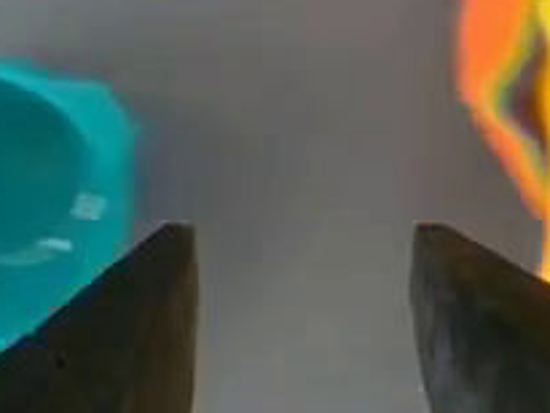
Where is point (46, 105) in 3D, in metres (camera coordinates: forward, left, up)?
(0.188, 0.050, 0.022)

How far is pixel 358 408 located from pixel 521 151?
0.320ft

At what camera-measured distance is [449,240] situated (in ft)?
0.338

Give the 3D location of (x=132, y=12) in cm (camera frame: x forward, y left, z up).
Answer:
(19.9, 3.3, 4.6)

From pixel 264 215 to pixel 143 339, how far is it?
0.142 m

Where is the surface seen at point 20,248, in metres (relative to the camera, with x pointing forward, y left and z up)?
(0.208, 0.061, -0.010)

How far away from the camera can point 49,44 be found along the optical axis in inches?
7.90

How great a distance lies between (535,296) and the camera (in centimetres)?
8.5

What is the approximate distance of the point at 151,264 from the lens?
0.302 feet

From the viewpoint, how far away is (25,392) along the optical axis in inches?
2.53

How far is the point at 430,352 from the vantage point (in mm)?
100

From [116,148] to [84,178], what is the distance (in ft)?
0.050

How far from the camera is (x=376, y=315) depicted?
8.84 inches

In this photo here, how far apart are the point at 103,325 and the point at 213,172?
0.448 ft

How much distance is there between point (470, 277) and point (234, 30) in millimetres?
124

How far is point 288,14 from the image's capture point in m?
0.201

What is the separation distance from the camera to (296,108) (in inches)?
8.17
